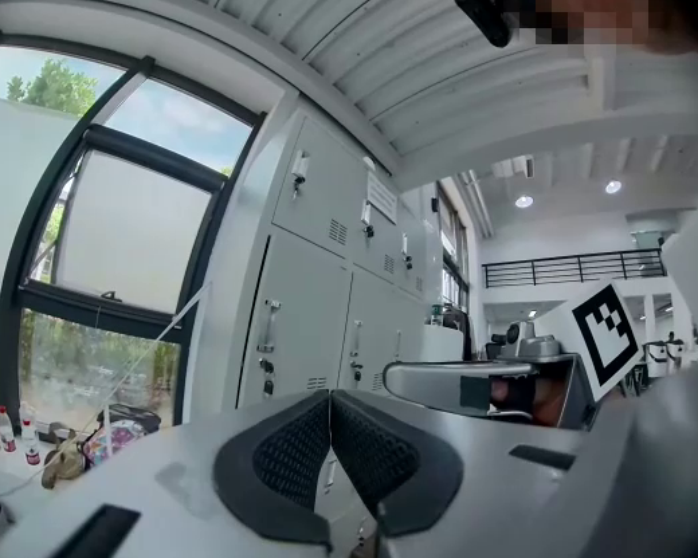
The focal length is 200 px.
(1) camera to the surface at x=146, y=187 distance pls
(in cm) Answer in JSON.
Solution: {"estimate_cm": 72.8}
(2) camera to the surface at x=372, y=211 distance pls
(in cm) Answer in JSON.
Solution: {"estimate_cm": 75.5}
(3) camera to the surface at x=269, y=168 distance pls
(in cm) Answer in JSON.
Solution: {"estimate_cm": 51.1}
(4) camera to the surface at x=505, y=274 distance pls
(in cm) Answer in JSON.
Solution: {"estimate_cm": 540.2}
